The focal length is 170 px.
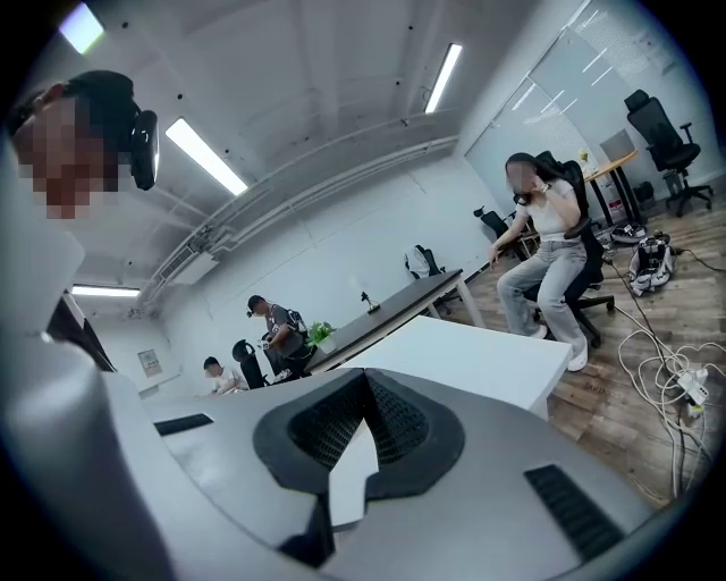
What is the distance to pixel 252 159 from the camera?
2227 mm

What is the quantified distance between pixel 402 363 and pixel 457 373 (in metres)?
0.188

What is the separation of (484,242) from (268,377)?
5.215m

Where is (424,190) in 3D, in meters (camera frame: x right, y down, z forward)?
(1.270, -2.007, 3.238)

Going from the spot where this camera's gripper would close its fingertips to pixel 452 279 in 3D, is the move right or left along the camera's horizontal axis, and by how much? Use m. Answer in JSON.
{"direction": "right", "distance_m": 0.601}

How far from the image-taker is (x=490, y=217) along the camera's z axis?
2.984 metres

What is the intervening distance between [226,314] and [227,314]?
1.22 inches

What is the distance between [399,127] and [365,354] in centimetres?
439.9

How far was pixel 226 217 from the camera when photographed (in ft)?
8.008

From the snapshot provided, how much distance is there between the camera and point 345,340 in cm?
111.6

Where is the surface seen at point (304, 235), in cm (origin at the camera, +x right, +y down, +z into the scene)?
(-112.9, -94.4, 307.8)

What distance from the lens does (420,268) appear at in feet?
9.455

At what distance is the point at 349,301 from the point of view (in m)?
3.007

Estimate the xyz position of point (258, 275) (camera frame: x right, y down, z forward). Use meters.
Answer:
(-2.041, -0.197, 2.991)

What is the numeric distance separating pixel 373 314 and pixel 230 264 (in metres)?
3.276

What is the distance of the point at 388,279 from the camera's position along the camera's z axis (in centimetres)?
306.5

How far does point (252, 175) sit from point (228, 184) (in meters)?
1.290

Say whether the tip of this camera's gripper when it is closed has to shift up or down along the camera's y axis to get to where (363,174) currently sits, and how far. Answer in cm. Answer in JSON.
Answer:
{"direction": "up", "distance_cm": 206.3}

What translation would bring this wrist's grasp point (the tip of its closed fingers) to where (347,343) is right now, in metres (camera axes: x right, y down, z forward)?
(-0.098, 0.311, 0.938)

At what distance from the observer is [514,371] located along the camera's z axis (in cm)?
20.2

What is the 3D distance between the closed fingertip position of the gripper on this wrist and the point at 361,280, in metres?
1.544

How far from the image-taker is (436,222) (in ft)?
10.454
